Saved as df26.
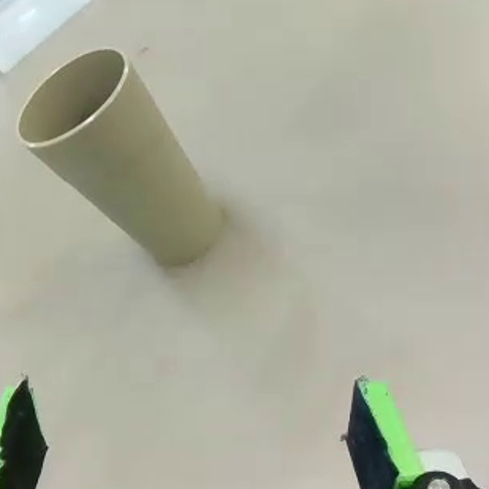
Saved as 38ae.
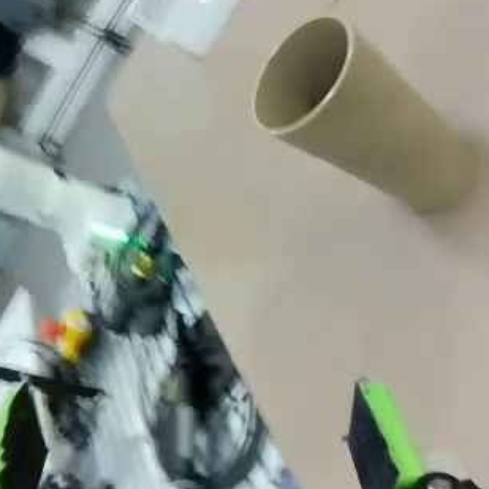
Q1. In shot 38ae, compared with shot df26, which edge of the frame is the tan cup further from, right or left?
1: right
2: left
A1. 2

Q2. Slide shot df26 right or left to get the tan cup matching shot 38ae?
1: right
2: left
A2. 1

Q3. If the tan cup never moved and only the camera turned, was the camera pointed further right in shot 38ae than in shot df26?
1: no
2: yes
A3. 1

